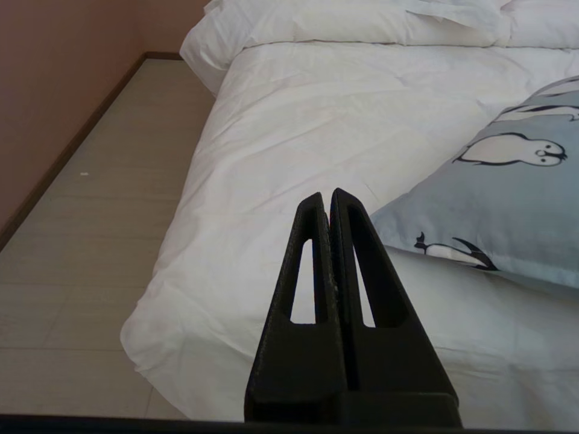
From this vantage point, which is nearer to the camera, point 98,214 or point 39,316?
point 39,316

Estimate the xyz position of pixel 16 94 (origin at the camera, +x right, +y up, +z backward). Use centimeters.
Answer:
(-88.0, 39.3, -124.9)

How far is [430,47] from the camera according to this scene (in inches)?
42.35

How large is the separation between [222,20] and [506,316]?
38.31 inches

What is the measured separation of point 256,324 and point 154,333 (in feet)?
0.38

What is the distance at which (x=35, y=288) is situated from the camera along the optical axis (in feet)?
3.63

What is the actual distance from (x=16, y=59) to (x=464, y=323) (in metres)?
1.48

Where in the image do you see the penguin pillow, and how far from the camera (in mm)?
(569, 193), 353 mm

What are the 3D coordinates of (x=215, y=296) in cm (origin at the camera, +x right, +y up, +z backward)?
(-8.1, -8.7, -42.3)

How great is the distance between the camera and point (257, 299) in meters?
0.42

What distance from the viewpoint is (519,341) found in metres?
0.41

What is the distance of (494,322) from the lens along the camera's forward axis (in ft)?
1.38

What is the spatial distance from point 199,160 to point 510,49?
3.284ft

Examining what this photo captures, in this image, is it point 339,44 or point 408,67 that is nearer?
point 408,67

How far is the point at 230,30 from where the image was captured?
1.02 m

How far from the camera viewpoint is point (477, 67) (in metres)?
0.99

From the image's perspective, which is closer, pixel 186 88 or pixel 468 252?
pixel 468 252

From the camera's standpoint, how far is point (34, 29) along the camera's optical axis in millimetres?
1327
